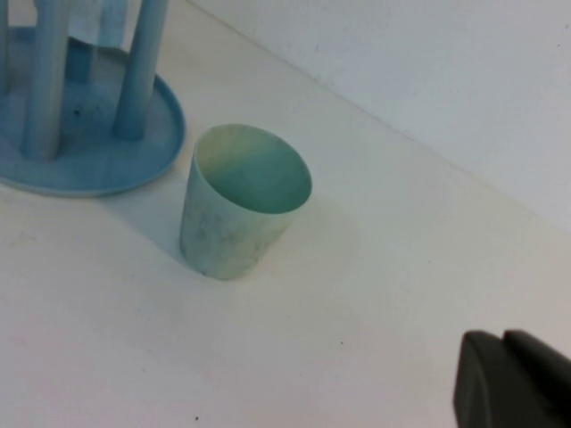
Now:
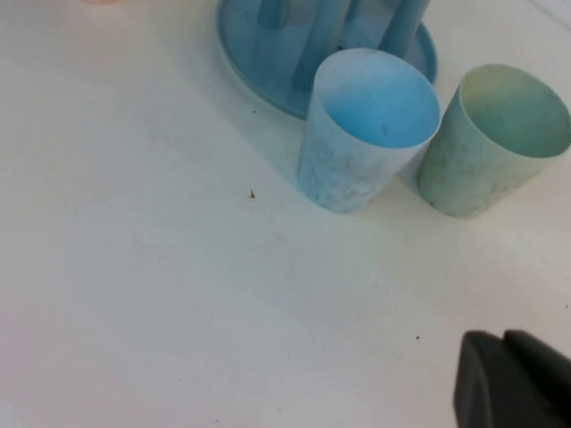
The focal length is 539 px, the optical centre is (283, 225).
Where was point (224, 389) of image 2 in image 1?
out of view
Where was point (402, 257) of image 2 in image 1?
[177, 335]
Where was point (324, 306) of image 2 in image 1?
[88, 416]
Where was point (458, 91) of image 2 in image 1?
[193, 160]
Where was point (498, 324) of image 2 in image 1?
[284, 382]
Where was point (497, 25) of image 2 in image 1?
[246, 84]
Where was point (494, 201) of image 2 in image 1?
[259, 258]
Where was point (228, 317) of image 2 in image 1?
out of view
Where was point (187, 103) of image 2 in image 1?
out of view
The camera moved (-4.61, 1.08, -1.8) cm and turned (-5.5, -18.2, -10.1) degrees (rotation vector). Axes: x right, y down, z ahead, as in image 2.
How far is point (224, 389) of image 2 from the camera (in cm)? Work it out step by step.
Match in image 1: out of view, so can't triangulate
Estimated depth ≈ 29.9 cm
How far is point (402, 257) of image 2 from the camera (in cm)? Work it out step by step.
Match in image 1: (177, 335)
Lens distortion: small
Without the rotation = (177, 335) rotated by (5.5, 18.2, 10.1) degrees = (337, 276)
Shift in x = 337 - 402 = -65 px
Pixels from centre = 337 - 283 = 54 px
Depth = (focal length * move right - pixels from centre * move ahead) / shift = (539 * (-4.61) - 54 * (-1.8)) / (-65) = (-2484.79 - (-97.2)) / (-65) = -2387.59 / (-65) = 36.7 cm
